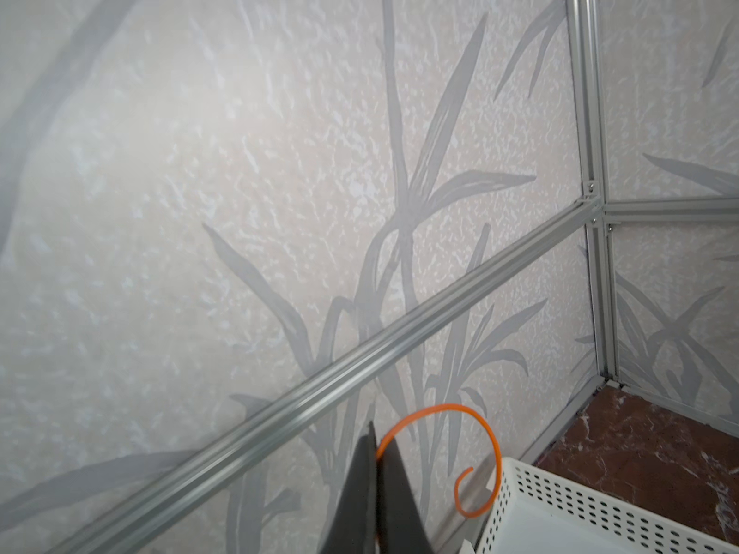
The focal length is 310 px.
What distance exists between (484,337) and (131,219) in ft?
1.66

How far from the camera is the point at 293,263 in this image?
14.04 inches

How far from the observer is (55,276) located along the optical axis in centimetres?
26.2

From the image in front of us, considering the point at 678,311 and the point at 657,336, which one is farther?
the point at 657,336

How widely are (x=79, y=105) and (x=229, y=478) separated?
13.29 inches

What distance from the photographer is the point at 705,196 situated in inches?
18.80

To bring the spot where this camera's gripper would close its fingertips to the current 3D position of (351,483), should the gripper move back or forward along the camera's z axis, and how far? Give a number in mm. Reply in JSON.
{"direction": "back", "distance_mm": 21}

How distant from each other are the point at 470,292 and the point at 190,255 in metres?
0.36

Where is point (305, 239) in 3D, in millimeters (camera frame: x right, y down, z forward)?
(-73, -41, 359)

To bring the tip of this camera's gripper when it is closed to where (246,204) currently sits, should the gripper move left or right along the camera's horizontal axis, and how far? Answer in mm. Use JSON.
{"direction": "left", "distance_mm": 128}

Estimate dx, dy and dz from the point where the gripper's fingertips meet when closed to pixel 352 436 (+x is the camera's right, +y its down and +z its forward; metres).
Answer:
(-0.026, 0.154, 0.336)

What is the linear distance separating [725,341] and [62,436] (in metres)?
0.94

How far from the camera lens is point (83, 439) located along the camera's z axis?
28.7 centimetres

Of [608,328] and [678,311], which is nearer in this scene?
[678,311]

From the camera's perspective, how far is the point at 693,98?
1.468 ft

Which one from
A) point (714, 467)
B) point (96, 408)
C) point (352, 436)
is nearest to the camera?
point (96, 408)

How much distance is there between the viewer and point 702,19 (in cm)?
41.2

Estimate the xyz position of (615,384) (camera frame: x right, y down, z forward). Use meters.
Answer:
(0.559, 0.228, 0.688)

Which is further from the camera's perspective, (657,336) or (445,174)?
(657,336)

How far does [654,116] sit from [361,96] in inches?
19.48

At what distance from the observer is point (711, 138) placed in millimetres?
448

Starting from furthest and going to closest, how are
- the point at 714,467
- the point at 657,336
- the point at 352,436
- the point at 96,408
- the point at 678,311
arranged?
the point at 657,336, the point at 678,311, the point at 714,467, the point at 352,436, the point at 96,408

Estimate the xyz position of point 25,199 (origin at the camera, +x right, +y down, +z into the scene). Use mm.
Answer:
(-265, -56, 248)

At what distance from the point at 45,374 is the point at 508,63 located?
2.121 feet

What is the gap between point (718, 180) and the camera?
0.46 metres

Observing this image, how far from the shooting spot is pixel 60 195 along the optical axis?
256mm

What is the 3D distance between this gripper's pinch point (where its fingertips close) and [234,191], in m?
0.29
